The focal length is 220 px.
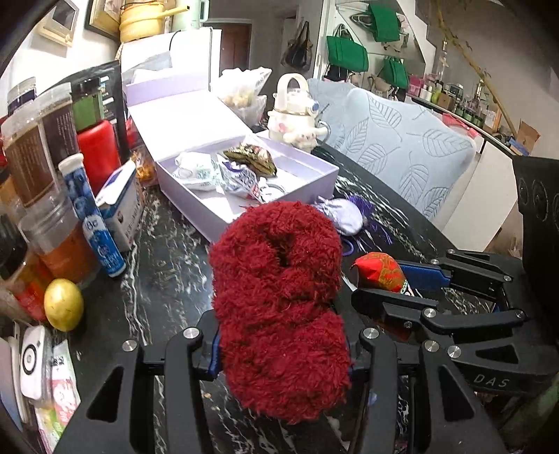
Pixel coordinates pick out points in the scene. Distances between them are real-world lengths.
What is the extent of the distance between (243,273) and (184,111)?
0.460m

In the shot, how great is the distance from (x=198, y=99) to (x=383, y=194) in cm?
48.2

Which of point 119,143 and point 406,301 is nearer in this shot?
point 406,301

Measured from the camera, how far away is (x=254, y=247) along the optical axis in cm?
9.1

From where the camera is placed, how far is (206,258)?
24.6 centimetres

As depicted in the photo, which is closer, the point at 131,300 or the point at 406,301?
the point at 406,301

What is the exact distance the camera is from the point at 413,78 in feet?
3.736

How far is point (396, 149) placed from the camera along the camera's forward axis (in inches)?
20.09

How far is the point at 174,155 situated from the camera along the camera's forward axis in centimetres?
32.5

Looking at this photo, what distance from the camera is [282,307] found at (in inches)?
3.17

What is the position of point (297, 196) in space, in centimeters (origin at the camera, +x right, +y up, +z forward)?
(2.4, 5.2, 27.7)

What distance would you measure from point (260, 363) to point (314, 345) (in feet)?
0.068

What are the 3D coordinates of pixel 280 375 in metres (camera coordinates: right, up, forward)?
(0.001, -0.047, 0.062)

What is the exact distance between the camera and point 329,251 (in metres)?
0.091

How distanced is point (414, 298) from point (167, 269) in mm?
242

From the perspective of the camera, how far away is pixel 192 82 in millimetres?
410

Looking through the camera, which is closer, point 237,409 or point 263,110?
point 237,409

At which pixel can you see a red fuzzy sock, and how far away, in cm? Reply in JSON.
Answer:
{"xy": [280, 304], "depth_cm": 8.1}
